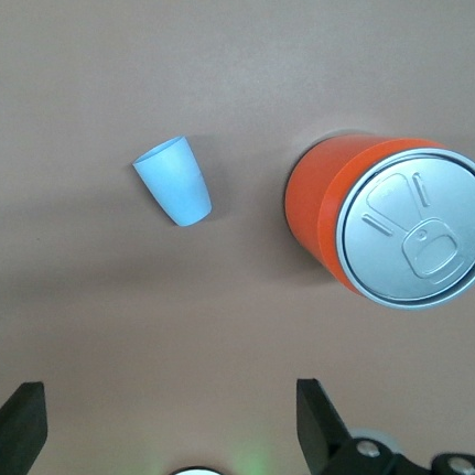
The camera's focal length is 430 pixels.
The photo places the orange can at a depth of 0.406 metres.
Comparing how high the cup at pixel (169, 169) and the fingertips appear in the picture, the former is higher.
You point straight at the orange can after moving 0.202 metres to the right and 0.048 metres up.
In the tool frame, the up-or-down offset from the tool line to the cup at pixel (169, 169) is 0.093 metres up.
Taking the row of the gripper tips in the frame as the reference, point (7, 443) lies below it.
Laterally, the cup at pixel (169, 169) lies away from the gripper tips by 0.024 metres to the left.
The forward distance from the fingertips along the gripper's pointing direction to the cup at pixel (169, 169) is 0.386 metres.
